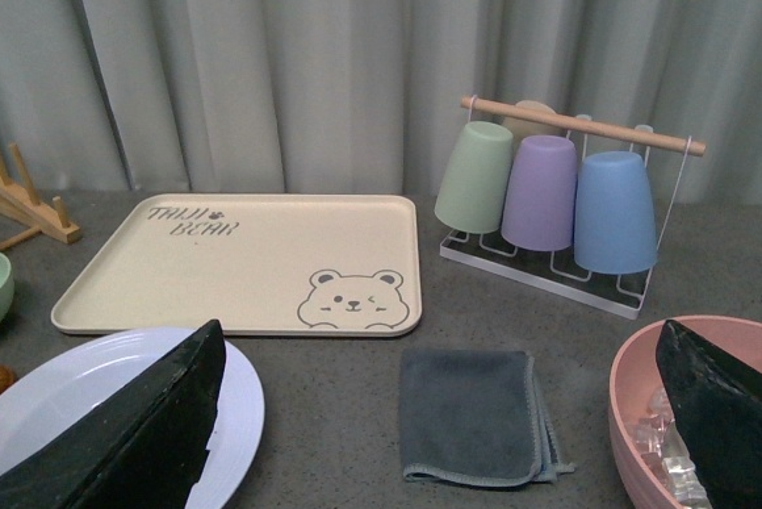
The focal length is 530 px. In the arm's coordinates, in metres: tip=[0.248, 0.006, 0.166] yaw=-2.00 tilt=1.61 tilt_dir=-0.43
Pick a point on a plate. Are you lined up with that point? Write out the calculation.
Plate: at (79, 379)
Going straight down, the gripper lands: below the picture
Offset right in the picture ≈ -0.273 m
Offset up in the picture ≈ 0.245 m
Picture right, in the arm's axes = (cos(yaw), sin(yaw)) = (cos(-2.00), sin(-2.00)) = (-0.416, -0.909)
Picture up, in the arm's axes = (-sin(yaw), cos(yaw)) = (0.909, -0.416)
Move = offset right × picture right + offset up × picture up = -0.273 × (-0.416, -0.909) + 0.245 × (0.909, -0.416) = (0.336, 0.146) m
New position = tip + move = (0.248, 0.006) + (0.336, 0.146) = (0.584, 0.152) m
Length of the move = √(0.336² + 0.146²) = 0.366 m
Lined up (within 0.02 m)? 0.366 ≥ 0.02, so no
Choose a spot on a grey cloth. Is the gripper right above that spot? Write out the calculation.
Grey cloth: at (476, 429)
Going straight down, the gripper lands: below the picture
Offset right in the picture ≈ 0.057 m
Offset up in the picture ≈ 0.213 m
Picture right, in the arm's axes = (cos(yaw), sin(yaw)) = (cos(-2.00), sin(-2.00)) = (-0.416, -0.909)
Picture up, in the arm's axes = (-sin(yaw), cos(yaw)) = (0.909, -0.416)
Move = offset right × picture right + offset up × picture up = 0.057 × (-0.416, -0.909) + 0.213 × (0.909, -0.416) = (0.170, -0.140) m
New position = tip + move = (0.248, 0.006) + (0.170, -0.140) = (0.418, -0.134) m
Length of the move = √(0.170² + (-0.140)²) = 0.220 m
Lined up (within 0.02 m)? 0.220 ≥ 0.02, so no
